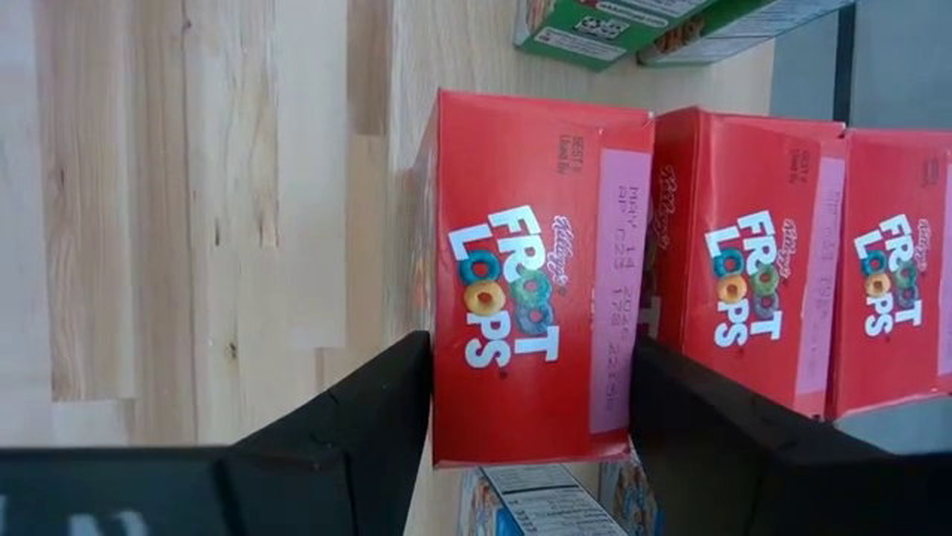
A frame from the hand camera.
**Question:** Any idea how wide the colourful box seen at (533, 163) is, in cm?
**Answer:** 3.9 cm

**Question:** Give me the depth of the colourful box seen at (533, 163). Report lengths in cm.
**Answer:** 8.7 cm

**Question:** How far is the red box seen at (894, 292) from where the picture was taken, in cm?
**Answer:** 11.7 cm

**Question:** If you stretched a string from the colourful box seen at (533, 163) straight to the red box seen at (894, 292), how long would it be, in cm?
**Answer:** 10.1 cm

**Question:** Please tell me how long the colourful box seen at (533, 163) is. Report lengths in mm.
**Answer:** 68 mm

